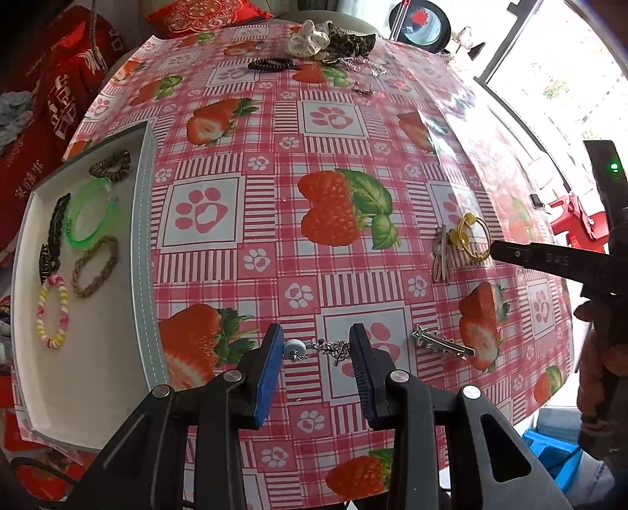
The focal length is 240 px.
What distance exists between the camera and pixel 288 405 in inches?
5.98

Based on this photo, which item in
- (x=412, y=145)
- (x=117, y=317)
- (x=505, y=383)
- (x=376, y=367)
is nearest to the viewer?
(x=376, y=367)

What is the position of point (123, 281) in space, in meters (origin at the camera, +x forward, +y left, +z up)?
(0.152, 0.158, -0.011)

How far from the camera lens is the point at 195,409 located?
0.06 meters

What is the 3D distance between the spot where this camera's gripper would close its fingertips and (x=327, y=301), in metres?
0.05

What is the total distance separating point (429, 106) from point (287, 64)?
22.6 centimetres

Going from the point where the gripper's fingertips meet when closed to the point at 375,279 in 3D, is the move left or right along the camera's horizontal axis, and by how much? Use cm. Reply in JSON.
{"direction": "right", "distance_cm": 4.6}

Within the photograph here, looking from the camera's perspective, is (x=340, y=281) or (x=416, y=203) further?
(x=416, y=203)

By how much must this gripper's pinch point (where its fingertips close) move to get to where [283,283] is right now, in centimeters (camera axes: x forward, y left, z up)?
(4.6, 2.4, 2.3)

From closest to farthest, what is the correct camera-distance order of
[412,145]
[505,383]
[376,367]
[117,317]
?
[376,367], [117,317], [505,383], [412,145]

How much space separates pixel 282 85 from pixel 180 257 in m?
0.26

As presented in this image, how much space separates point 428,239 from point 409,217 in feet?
0.09

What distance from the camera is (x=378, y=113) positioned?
10.08 inches

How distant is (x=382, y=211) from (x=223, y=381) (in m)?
0.19

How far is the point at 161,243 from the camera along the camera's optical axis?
172 mm

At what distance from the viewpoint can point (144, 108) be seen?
21.9 centimetres

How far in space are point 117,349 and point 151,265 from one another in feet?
0.25

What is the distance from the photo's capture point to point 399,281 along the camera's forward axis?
0.19 m

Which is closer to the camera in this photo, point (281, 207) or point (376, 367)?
point (376, 367)

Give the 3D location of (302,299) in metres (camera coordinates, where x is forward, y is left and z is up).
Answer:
(0.175, 0.010, -0.023)

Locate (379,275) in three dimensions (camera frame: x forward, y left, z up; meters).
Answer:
(0.188, -0.050, -0.006)

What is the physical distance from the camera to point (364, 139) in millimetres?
234

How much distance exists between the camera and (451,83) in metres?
0.35

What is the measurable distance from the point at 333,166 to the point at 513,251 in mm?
184

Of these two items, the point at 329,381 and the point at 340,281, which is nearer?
the point at 329,381

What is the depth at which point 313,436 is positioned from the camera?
0.15 m

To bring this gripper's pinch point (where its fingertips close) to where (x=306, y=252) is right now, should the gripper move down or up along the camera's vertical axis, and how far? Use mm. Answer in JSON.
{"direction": "up", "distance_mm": 47}
